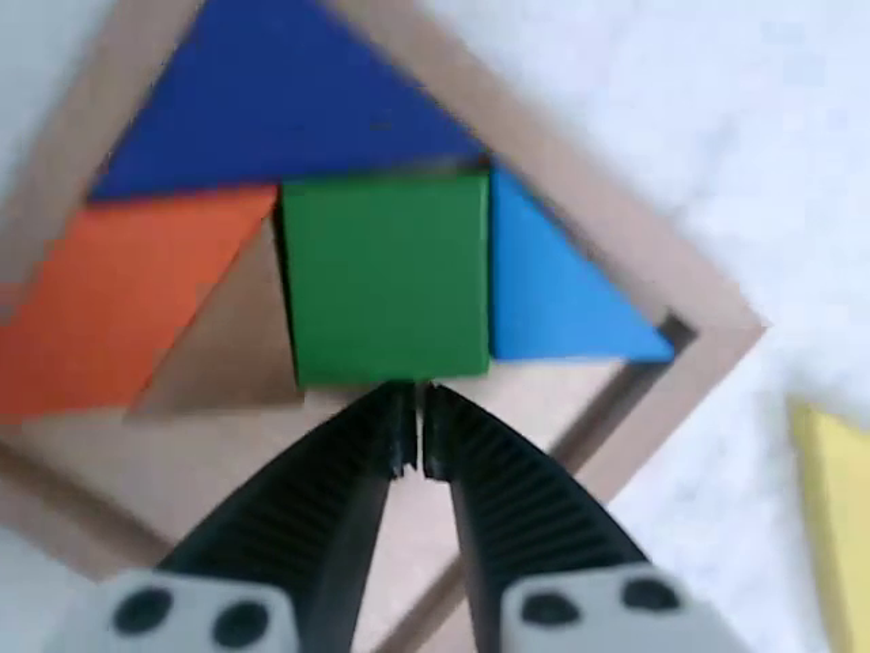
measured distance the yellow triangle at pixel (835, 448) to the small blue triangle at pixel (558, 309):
0.070 meters
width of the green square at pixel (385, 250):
0.040 meters
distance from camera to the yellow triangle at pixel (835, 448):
0.135 meters
